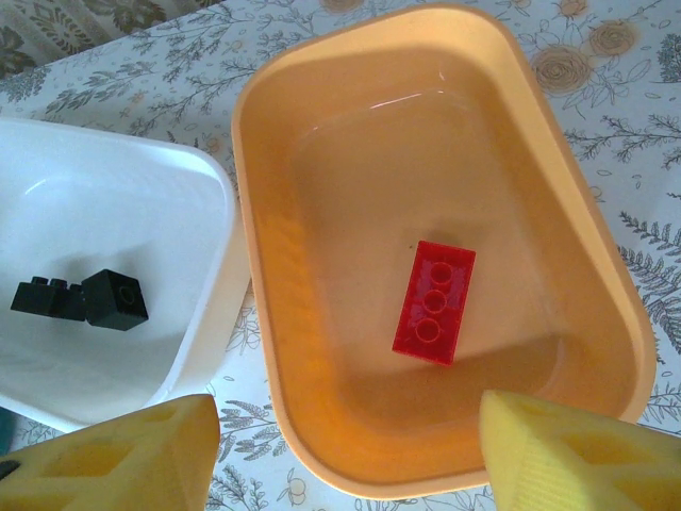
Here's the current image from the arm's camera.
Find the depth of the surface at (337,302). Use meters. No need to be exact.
approximately 0.26 meters
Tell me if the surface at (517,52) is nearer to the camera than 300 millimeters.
yes
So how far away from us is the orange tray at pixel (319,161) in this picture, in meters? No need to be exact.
approximately 0.29 meters
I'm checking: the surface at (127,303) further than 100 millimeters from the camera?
yes
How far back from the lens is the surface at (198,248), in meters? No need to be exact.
approximately 0.29 meters
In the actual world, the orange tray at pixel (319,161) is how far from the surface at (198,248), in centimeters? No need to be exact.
approximately 10 centimeters
